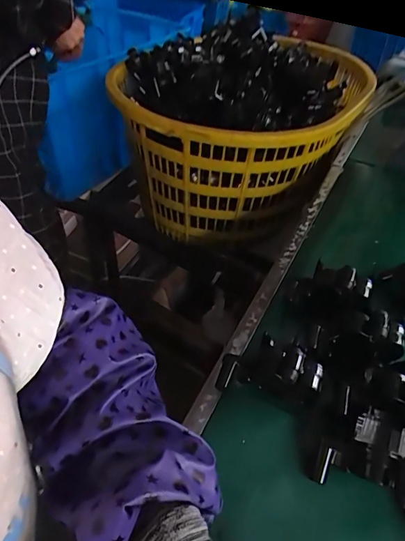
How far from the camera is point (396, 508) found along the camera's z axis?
316mm

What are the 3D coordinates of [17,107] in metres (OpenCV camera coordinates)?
(-0.339, -0.297, 0.746)

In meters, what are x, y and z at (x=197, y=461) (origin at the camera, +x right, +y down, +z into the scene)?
(-0.003, 0.126, 0.269)

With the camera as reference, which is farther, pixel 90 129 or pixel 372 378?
pixel 90 129

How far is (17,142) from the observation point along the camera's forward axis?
73.5 centimetres

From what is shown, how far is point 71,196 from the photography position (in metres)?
1.083

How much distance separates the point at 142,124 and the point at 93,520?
0.643 meters

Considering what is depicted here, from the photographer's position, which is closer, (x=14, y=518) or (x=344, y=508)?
(x=14, y=518)

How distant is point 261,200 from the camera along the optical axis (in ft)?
2.575

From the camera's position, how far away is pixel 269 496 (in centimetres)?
33.2

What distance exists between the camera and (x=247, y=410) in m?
0.381

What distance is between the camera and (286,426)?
372 millimetres

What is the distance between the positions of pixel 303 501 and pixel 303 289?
0.704ft

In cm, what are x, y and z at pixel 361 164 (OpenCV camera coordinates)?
(29.3, -19.6, 75.3)

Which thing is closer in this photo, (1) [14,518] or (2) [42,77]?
(1) [14,518]

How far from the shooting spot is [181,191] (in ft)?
2.611

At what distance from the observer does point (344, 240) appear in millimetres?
592

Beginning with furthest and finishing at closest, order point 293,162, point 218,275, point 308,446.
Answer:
1. point 218,275
2. point 293,162
3. point 308,446

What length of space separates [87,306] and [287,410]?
0.679ft

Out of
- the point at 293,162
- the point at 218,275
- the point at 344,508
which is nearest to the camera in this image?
the point at 344,508

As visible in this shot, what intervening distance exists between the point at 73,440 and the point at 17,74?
0.684m

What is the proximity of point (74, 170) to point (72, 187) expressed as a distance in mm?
43

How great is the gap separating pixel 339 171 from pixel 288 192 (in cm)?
10.0
